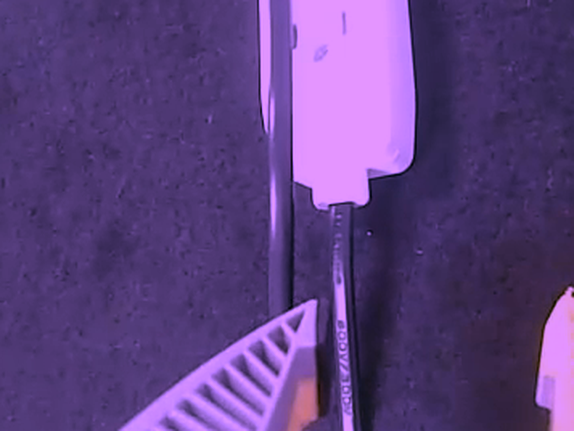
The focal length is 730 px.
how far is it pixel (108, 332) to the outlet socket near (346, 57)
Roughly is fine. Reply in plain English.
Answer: A string stretched from pixel (108, 332) to the outlet socket near (346, 57) would measure 4 in.
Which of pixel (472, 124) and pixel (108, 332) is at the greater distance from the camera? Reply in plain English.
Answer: Of pixel (472, 124) and pixel (108, 332), the one with the larger depth is pixel (108, 332).
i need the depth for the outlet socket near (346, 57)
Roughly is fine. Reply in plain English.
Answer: The z-distance from the camera to the outlet socket near (346, 57) is 6 in.
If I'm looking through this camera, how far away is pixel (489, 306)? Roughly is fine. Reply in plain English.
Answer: Relative to the camera, pixel (489, 306) sits at a depth of 6 in.
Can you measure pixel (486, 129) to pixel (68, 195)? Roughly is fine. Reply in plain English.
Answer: The distance of pixel (486, 129) from pixel (68, 195) is about 4 in.
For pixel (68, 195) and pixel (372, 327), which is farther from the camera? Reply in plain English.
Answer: Of pixel (68, 195) and pixel (372, 327), the more remote from the camera is pixel (68, 195).
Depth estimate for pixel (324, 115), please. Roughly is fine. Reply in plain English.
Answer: Along the camera's viewing axis, pixel (324, 115) is 6 in out.
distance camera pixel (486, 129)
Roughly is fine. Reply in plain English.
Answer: The depth of pixel (486, 129) is 6 in.
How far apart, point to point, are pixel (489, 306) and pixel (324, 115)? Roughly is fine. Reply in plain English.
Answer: Measured in 3D, the distance from pixel (489, 306) to pixel (324, 115) is 2 in.
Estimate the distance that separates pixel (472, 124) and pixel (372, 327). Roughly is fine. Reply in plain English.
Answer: From pixel (472, 124) to pixel (372, 327) it is 2 in.
